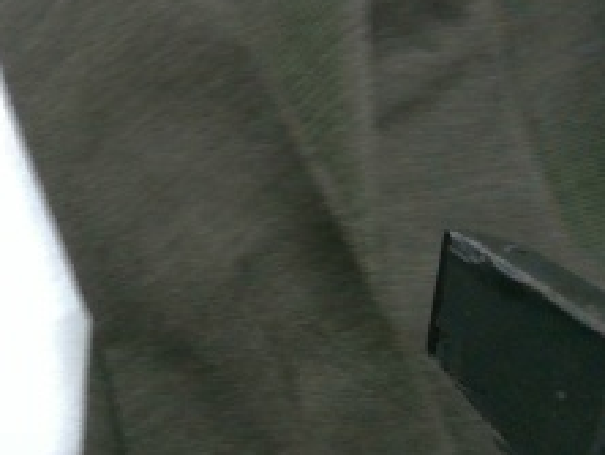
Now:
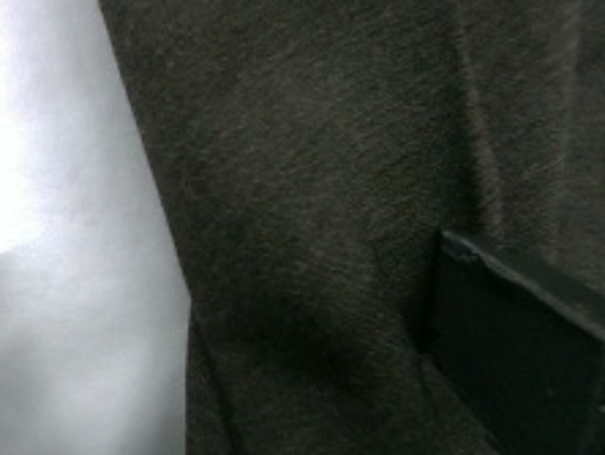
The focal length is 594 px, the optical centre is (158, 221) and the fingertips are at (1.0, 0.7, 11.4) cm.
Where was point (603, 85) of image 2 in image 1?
[405, 137]
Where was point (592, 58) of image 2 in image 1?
[389, 117]
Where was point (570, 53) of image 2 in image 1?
[370, 114]
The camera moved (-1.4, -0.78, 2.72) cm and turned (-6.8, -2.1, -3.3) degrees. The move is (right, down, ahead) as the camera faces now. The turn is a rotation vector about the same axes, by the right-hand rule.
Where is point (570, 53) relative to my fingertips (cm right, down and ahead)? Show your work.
Match in image 1: (370, 114)
Lens distortion: small
Corrected for the turn = (370, 114) rotated by (6.8, 2.1, 3.3) degrees = (409, 51)
Shift in x = 409 − 570 = -161 px
Pixels from centre = 409 − 158 = 251 px
Depth = (focal length × move right − pixels from centre × move ahead) ÷ shift = (594 × (-1.4) − 251 × 2.72) ÷ (-161) = (-831.6 − 682.72) ÷ (-161) = -1514.32 ÷ (-161) = 9.4 cm
Right of the camera = (x − centre x) × depth ÷ focal length = (570 − 158) × 9.4 ÷ 594 = 6.5 cm
Down from the camera = (y − centre y) × depth ÷ focal length = (53 − 221) × 9.4 ÷ 594 = -2.7 cm
From the fingertips = (right, down, depth) − fingertips = (6.5, -2.7, 9.4) − (1.0, 0.7, 11.4) = (5.5, -3.4, -2.0) cm
Between the fingers? no
